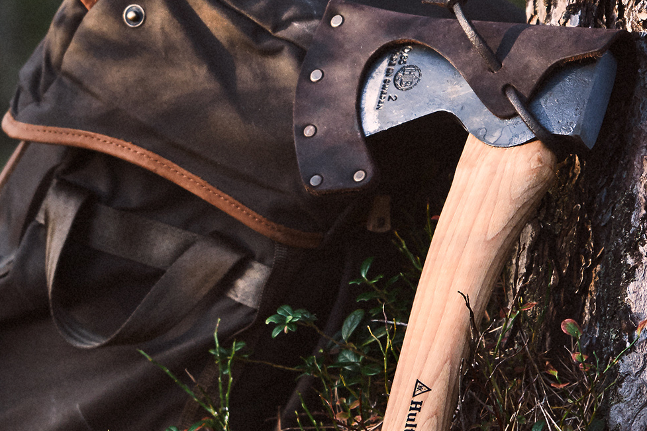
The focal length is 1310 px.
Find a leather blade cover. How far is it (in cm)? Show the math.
Location: (443, 37)
Edge pixels: (295, 104), (614, 40)
Size in the image = sqrt((614 - 295)**2 + (104 - 40)**2) = 325 px
Physical size ~ 17.3 cm
Distance from the camera = focal length * physical size / size in the image = 1310 * 17.3 / 325 = 69.7 cm
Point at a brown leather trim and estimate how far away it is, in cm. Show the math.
Location: (164, 171)
Edge pixels: (6, 114), (319, 241)
Size in the image = sqrt((319 - 6)**2 + (241 - 114)**2) = 338 px
Physical size ~ 19.6 cm
Distance from the camera = focal length * physical size / size in the image = 1310 * 19.6 / 338 = 76.0 cm
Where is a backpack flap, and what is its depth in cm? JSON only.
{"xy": [216, 37], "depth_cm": 76.0}
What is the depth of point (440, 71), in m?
0.687
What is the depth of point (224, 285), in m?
0.776
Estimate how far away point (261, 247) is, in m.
0.766
